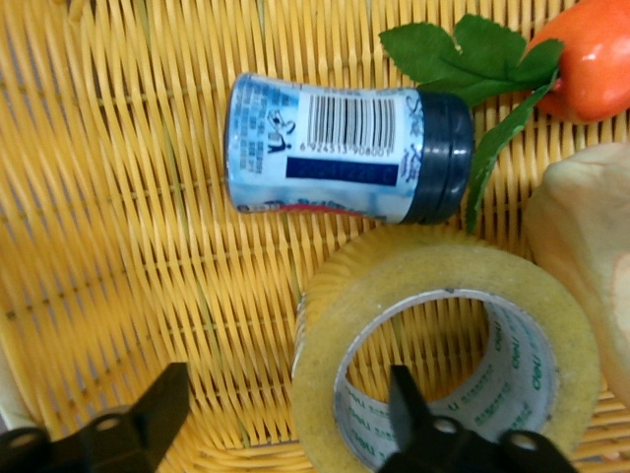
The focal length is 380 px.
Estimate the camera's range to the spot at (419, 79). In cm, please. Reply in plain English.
15.6 centimeters.
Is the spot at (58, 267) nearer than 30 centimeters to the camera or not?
Yes.
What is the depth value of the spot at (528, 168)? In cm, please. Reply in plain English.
I'd say 17.0 centimeters.
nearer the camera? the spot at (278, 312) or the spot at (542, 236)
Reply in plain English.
It looks like the spot at (542, 236) is nearer.
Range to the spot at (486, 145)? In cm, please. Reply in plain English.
Approximately 15.8 centimeters.
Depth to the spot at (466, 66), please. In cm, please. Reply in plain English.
Close to 15.6 centimeters.
